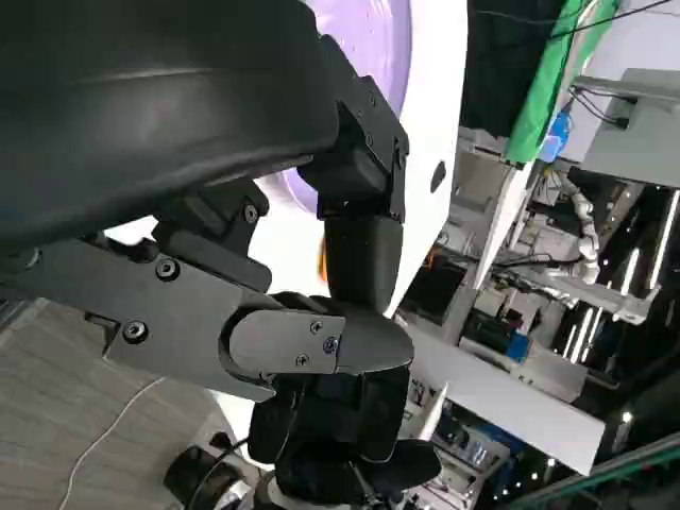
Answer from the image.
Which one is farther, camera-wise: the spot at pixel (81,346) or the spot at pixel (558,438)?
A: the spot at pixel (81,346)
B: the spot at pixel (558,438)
B: the spot at pixel (558,438)

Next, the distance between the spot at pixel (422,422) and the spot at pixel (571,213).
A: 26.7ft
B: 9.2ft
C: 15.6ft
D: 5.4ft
D: 5.4ft

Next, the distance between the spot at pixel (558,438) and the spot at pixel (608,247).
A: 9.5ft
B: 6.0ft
A: 9.5ft

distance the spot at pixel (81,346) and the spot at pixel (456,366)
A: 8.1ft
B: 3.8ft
A: 8.1ft

